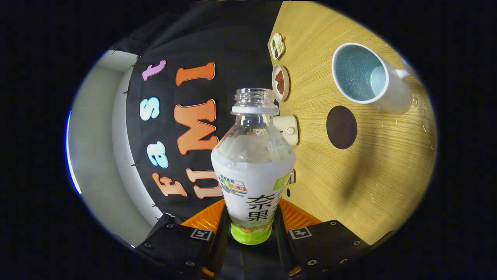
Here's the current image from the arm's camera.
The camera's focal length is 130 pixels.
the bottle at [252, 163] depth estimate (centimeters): 7.2
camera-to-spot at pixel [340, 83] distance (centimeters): 9.5
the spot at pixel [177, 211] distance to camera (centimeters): 86.9
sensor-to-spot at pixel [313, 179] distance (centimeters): 32.2
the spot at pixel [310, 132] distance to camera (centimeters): 33.1
